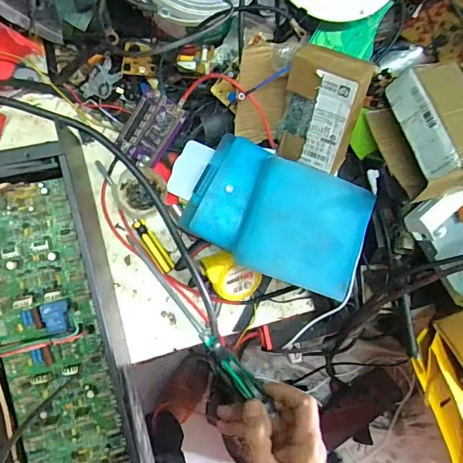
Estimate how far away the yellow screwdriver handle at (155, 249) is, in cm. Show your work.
Opposite edges: (134, 222), (171, 270)
Real span ≈ 8.1 cm
Apparent span = √((171 − 134)² + (270 − 222)²) = 61 px
Focal length ≈ 430 px
Distance = focal length × real span / apparent span = 430 × 8.1 / 61 = 57.1 cm
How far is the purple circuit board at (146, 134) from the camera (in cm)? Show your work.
Opposite edges: (170, 100), (127, 156)
Real span ≈ 8.9 cm
Apparent span = √((170 − 127)² + (156 − 100)²) = 71 px
Distance = focal length × real span / apparent span = 430 × 8.9 / 71 = 53.9 cm
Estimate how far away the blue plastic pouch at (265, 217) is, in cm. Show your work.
Opposite edges: (196, 182), (361, 251)
Real span ≈ 21.5 cm
Apparent span = √((361 − 196)² + (251 − 182)²) = 179 px
Distance = focal length × real span / apparent span = 430 × 21.5 / 179 = 51.6 cm
